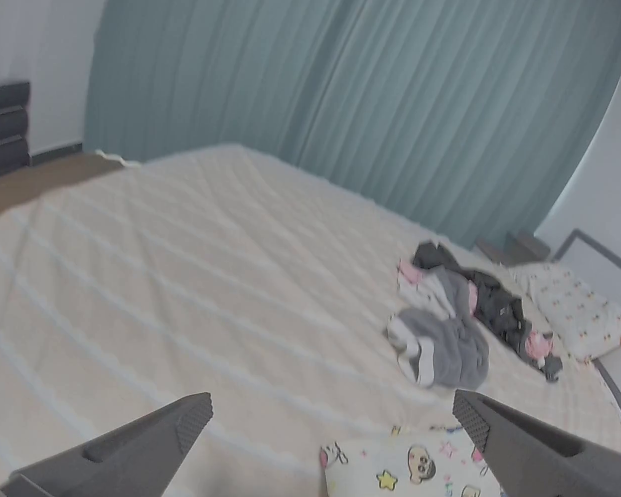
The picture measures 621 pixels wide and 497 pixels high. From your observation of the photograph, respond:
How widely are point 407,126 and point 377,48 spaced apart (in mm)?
450

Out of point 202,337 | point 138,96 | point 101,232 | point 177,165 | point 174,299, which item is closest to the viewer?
point 202,337

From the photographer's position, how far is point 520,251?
139.7 cm

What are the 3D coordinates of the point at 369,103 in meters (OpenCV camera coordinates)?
(0.303, -0.780, 1.269)

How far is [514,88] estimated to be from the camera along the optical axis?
3.562ft

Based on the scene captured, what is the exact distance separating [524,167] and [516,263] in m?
0.617

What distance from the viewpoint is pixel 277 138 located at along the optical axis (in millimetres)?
1405

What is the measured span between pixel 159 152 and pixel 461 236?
2.034m

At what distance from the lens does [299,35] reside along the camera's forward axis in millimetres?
1140

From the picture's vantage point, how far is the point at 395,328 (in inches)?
16.47

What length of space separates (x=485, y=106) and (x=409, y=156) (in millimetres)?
534

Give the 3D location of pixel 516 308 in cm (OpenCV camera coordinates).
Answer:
(54.8, 15.2, 55.5)

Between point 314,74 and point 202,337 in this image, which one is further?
point 314,74

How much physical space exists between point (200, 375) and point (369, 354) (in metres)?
0.254

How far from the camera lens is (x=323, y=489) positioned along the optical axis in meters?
0.199

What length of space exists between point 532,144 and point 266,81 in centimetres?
160.8

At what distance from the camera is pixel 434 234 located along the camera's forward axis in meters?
1.199

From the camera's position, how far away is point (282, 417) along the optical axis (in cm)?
25.9

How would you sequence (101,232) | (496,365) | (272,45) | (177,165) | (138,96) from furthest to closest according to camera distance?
(138,96), (272,45), (177,165), (496,365), (101,232)

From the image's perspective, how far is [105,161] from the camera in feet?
4.915

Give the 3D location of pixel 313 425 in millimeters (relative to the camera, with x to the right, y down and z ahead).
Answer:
(1, 206, 261)

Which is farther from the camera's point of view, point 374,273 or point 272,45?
point 272,45
